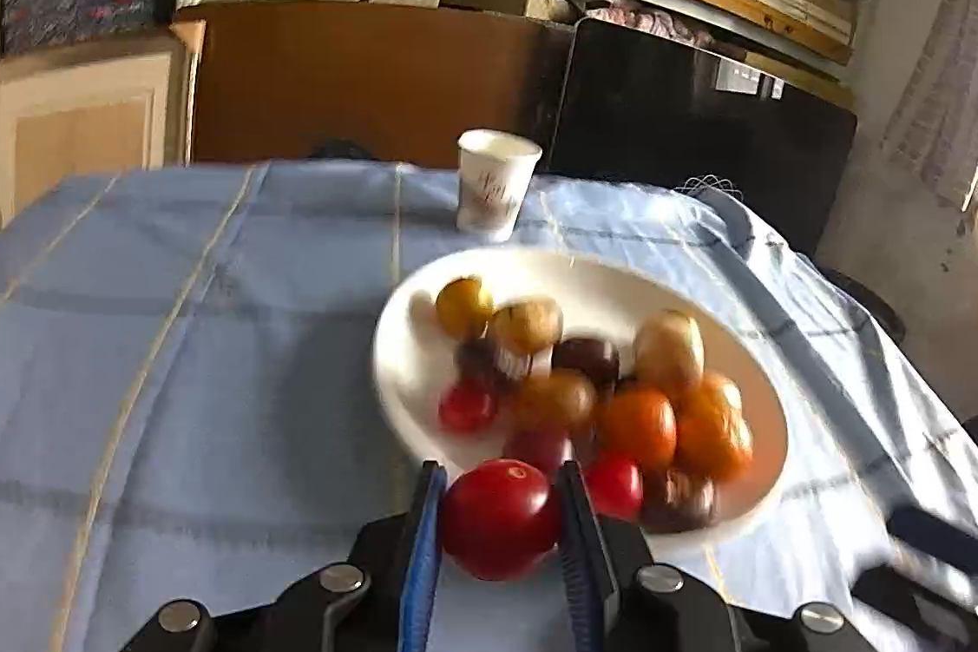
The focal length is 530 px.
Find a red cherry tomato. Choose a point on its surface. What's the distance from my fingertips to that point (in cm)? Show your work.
Where the fingertips would meet: pixel (497, 486), depth: about 13.1 cm
Red cherry tomato: pixel (469, 407), depth: about 26.8 cm
Ahead = object depth - fingertip depth = 26.8 - 13.1 = 13.7 cm
Right of the fingertips: about -1.4 cm
Down from the fingertips: about -0.4 cm
Total distance = sqrt(ahead^2 + right^2 + down^2) = sqrt(13.7^2 + (-1.4)^2 + (-0.4)^2) = 13.8 cm
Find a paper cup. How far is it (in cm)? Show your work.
Location: (494, 165)
Edges: (459, 171), (524, 196)
Apparent size = sqrt((524 - 459)^2 + (196 - 171)^2) = 70 px
True size: about 6.2 cm
Distance = focal length * true size / apparent size = 530 * 6.2 / 70 = 46.9 cm
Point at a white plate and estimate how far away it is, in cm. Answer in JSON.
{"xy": [604, 298], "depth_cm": 40.6}
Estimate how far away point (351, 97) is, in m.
1.118
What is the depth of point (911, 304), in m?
1.266
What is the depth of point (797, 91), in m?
1.218
